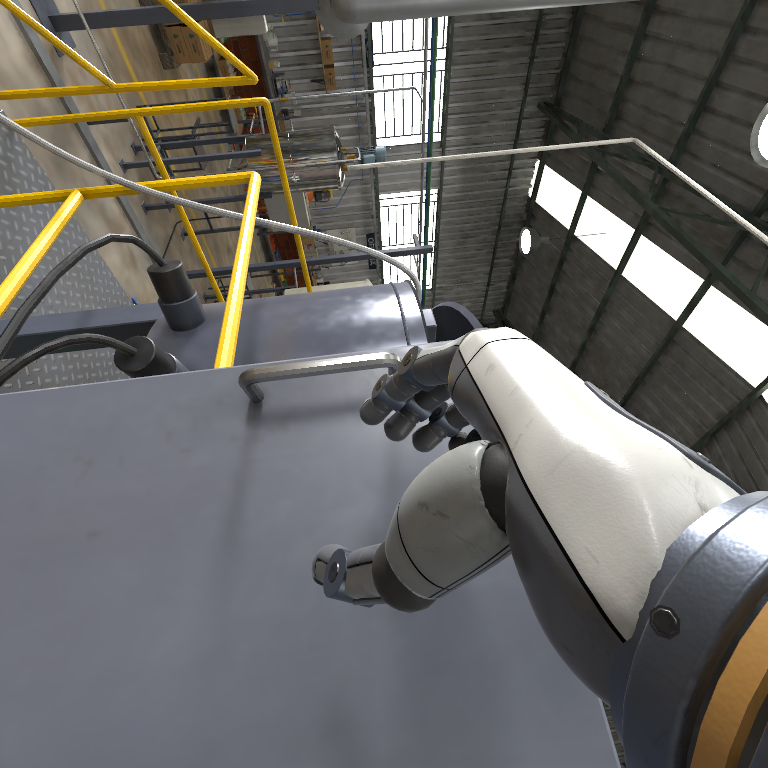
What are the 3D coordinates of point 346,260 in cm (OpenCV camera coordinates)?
(-38.2, -125.8, 411.4)

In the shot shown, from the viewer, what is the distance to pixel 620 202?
6593mm

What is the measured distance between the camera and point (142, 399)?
0.349 m

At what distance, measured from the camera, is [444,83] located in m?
6.969

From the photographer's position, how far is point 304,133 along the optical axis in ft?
11.174

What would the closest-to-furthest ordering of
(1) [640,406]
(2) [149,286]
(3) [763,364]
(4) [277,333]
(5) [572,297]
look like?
(4) [277,333], (2) [149,286], (3) [763,364], (1) [640,406], (5) [572,297]

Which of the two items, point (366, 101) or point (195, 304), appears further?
point (366, 101)

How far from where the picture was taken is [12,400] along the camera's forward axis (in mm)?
350

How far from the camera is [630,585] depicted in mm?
63

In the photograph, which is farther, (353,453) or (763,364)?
(763,364)

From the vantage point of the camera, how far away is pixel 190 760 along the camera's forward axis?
0.811 ft

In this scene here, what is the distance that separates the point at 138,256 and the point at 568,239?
7.361m

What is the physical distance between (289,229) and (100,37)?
3758mm

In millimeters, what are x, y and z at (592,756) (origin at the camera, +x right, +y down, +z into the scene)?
(127, 227, 246)

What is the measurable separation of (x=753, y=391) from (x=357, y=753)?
273.87 inches

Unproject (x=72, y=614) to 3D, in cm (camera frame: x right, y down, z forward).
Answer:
(-21.7, 16.0, 28.1)

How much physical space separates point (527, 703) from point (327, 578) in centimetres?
20.4

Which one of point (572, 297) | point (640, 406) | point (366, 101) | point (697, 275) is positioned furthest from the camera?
point (572, 297)

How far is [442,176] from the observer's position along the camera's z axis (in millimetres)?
8127

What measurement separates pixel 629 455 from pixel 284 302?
985 mm

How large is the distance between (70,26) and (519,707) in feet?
13.443

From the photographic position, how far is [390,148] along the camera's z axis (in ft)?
25.281

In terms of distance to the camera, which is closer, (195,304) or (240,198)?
(195,304)
